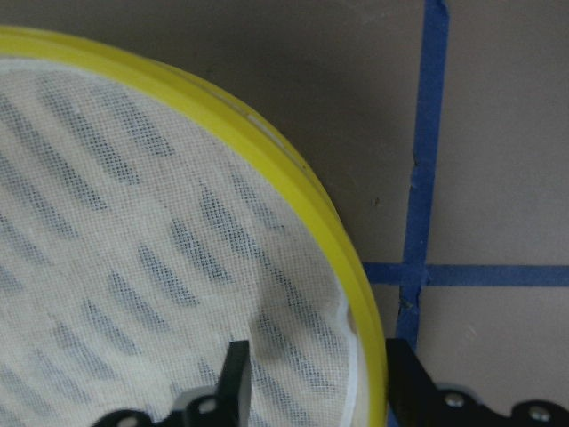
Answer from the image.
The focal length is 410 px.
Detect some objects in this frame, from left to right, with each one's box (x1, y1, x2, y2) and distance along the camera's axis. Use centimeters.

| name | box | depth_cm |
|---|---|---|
| white striped cloth | [0, 58, 357, 427] | 15.0 |
| blue tape | [364, 262, 569, 287] | 18.0 |
| blue tape | [397, 0, 449, 349] | 16.1 |

